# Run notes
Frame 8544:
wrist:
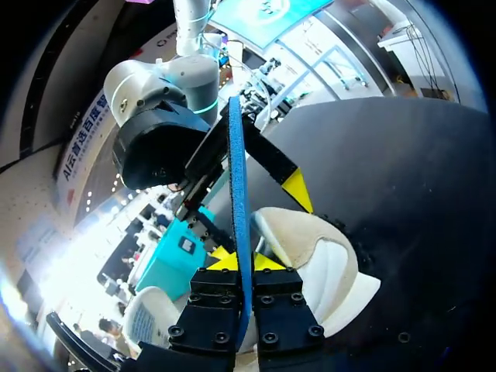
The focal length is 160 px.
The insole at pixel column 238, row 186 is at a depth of 8.4 cm.
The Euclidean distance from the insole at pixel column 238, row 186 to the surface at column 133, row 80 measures 20.4 cm.
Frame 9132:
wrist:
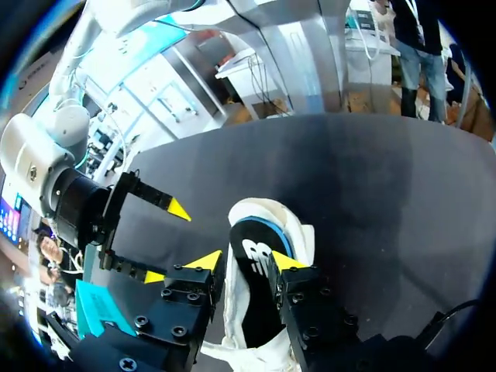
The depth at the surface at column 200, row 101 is 173.8 cm.
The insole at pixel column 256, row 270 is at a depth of 15.8 cm.
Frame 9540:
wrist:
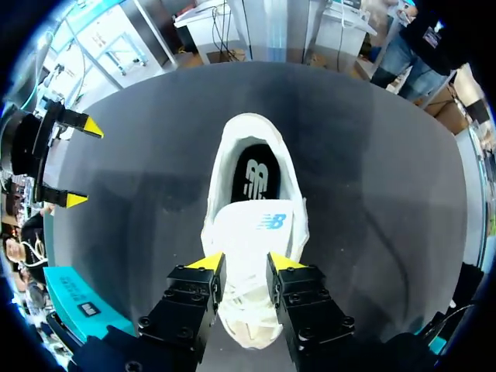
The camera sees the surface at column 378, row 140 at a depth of 22.9 cm.
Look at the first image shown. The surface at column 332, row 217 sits 19.9 cm from the camera.
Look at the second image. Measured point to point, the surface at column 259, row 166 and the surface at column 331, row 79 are 50.5 cm apart.
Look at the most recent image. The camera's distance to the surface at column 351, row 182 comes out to 22.3 cm.
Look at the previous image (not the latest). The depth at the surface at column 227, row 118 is 183.6 cm.
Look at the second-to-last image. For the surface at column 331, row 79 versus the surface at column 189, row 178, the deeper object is the surface at column 331, row 79.
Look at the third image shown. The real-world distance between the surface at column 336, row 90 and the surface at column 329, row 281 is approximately 35.9 cm.
